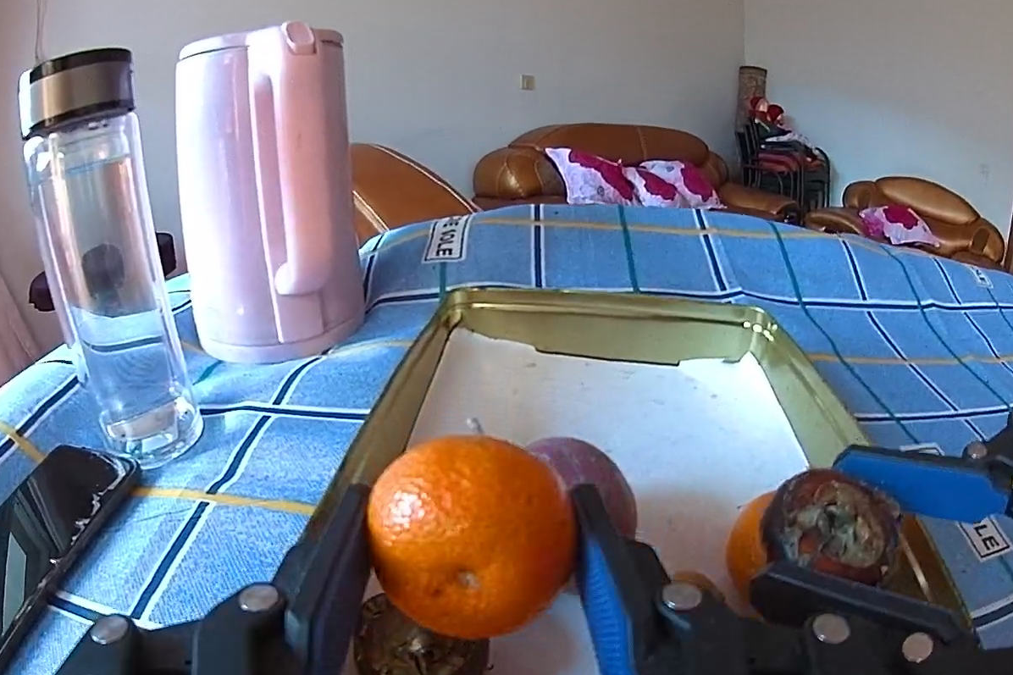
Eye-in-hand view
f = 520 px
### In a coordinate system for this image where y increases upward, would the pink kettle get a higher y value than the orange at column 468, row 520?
Yes.

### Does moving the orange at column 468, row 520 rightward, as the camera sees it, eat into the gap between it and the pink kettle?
No.

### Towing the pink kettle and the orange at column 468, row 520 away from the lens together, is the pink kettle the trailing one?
No.

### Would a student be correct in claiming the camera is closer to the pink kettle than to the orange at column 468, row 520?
No.

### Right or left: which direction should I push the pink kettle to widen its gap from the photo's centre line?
Left.

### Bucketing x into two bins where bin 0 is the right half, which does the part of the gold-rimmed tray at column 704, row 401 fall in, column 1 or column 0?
Column 0.

